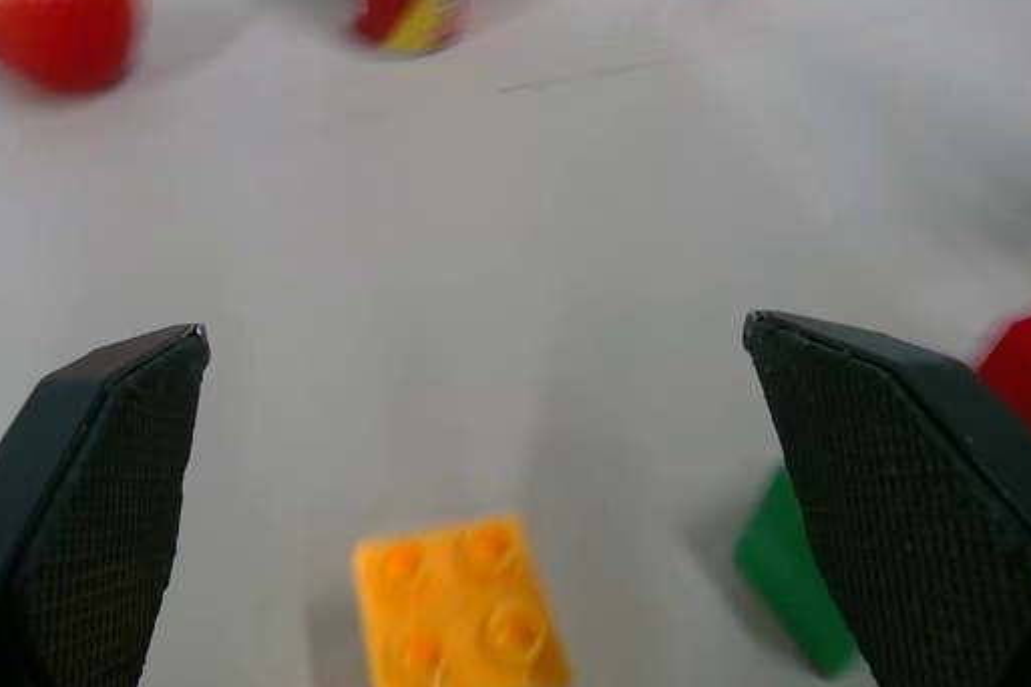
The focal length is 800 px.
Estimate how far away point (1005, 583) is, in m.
0.059
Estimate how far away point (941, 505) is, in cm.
6.6
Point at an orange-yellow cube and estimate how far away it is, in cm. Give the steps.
Location: (471, 677)
Endpoints: (369, 668), (555, 634)
Span in the image = √((555 − 369)² + (668 − 634)²) = 189 px
Actual span ≈ 3.0 cm
Depth = focal length × actual span ÷ span in the image = 800 × 3.0 ÷ 189 = 12.7 cm
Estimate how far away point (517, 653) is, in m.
0.123
